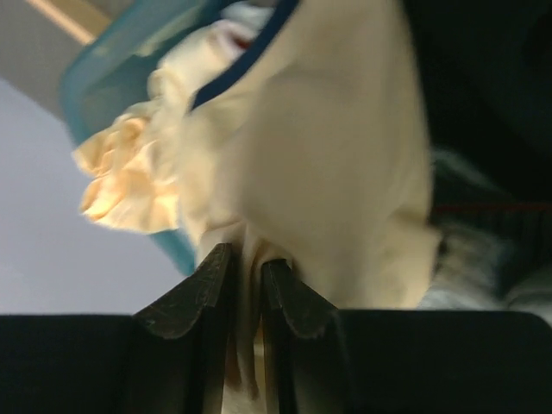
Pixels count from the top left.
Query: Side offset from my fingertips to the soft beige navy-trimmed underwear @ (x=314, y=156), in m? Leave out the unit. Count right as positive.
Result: +0.024
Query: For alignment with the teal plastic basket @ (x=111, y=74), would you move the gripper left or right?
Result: left
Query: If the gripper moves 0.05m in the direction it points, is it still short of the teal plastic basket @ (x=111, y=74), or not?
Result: yes
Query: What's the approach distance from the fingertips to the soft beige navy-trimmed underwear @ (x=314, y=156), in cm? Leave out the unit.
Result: 1.2
